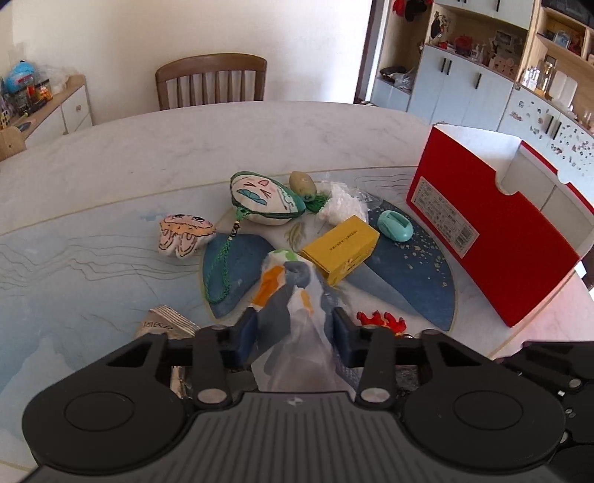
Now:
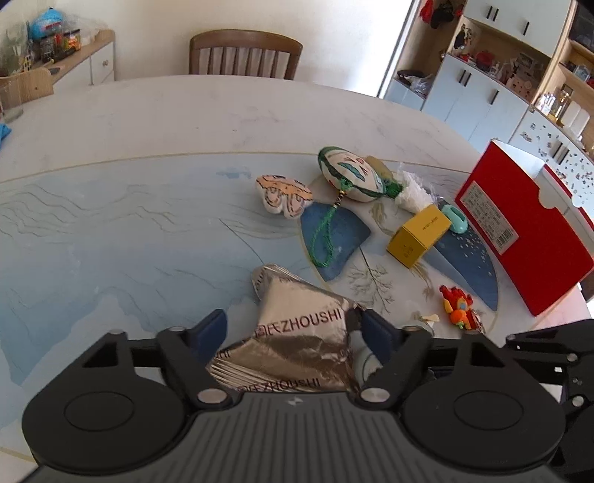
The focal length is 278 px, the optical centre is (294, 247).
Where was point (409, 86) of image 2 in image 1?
[393, 83]
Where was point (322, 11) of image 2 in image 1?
[282, 22]
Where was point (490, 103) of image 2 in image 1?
[475, 87]
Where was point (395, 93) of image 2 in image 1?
[382, 93]
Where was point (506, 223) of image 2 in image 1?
[463, 220]
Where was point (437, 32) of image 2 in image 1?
[413, 24]
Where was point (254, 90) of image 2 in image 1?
[196, 120]
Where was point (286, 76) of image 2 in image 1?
[255, 95]
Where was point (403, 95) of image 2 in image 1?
[389, 94]
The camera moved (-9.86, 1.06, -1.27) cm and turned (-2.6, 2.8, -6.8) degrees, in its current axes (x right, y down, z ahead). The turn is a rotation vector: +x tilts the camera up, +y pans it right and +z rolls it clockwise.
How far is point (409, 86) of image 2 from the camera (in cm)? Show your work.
In image 1: (393, 83)
Lens distortion: too large to triangulate
Depth by eye ≈ 242.2 cm
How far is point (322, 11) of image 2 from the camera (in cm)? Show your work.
In image 1: (282, 22)
Lens distortion: too large to triangulate
Depth by eye ≈ 87.2 cm
